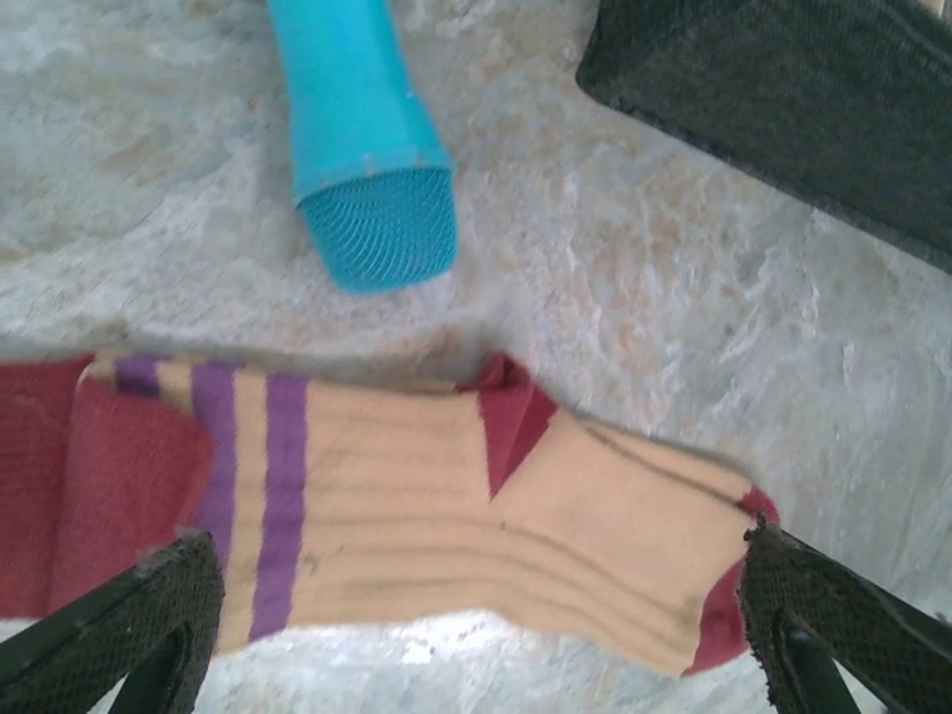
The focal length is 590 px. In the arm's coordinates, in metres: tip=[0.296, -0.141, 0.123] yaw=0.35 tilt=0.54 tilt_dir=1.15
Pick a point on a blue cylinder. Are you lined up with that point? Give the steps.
Blue cylinder: at (365, 149)
Going straight down, the gripper lands at: (354, 429)
Error right in the image ≈ -0.002 m
Error up in the image ≈ 0.083 m
Image right, in the arm's axes = (cos(yaw), sin(yaw)) = (cos(0.35), sin(0.35)) = (0.939, 0.343)
Image up, in the arm's axes = (-sin(yaw), cos(yaw)) = (-0.343, 0.939)
Move = error right * image right + error up * image up = -0.002 * (0.939, 0.343) + 0.083 * (-0.343, 0.939) = (-0.030, 0.077) m
Goal = tip + move = (0.296, -0.141) + (-0.030, 0.077) = (0.266, -0.064) m
Length of the move = sqrt((-0.030)^2 + 0.077^2) = 0.083 m
Lined up (within 0.02 m)? 0.083 >= 0.02, so no
